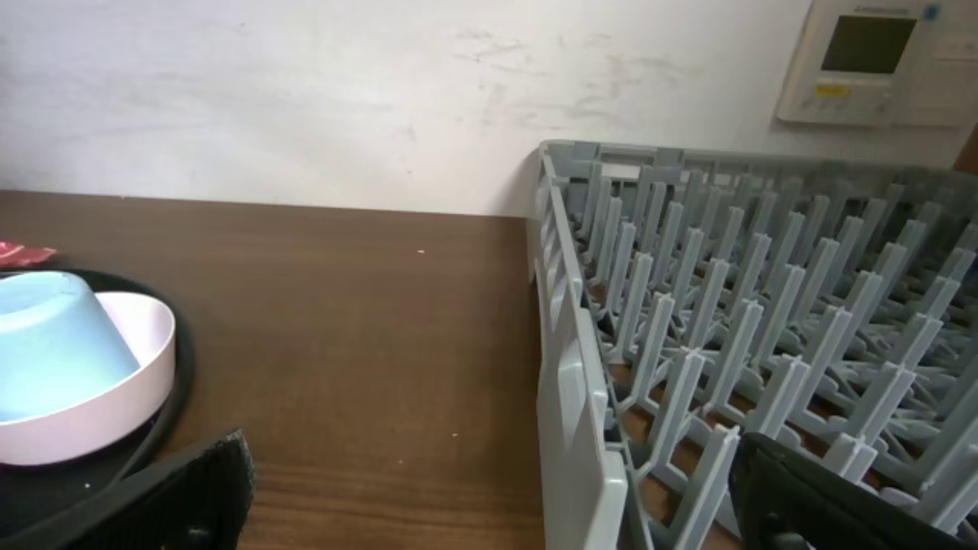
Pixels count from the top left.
Query: Sliding the camera sideways to get the cup out of the shot quickest, which way should it move, left or right?
Result: right
Query: Which side of the image centre is crowded by the cup, right or left?
Result: left
Query: If you counted objects on each side of the photo's vertical midline, which side's count, right or left, would leave out the dishwasher rack at [667, 223]?
Result: left
Query: Which way, left or right, should the dishwasher rack at [667, 223] be pushed, as seen from the camera, to bring it to the middle of the picture?
Result: left
